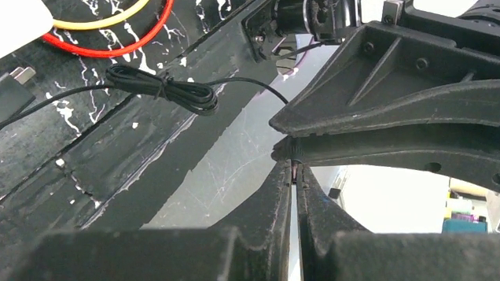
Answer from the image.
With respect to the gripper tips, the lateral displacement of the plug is 21 cm left.
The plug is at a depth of 24 cm.
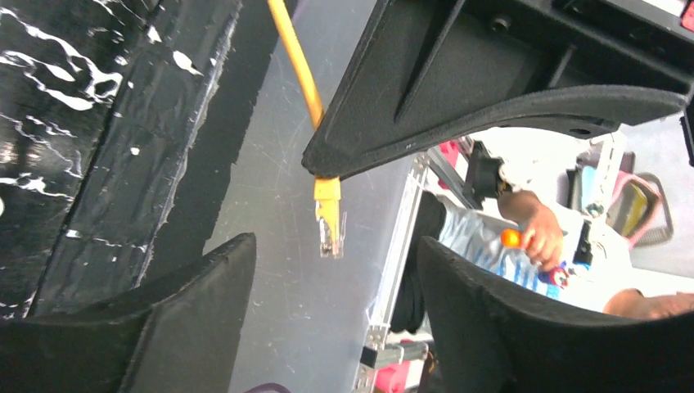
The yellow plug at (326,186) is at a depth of 13 cm.
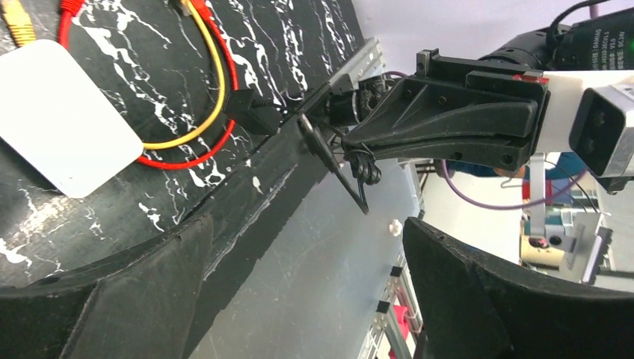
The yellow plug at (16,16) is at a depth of 23 cm.
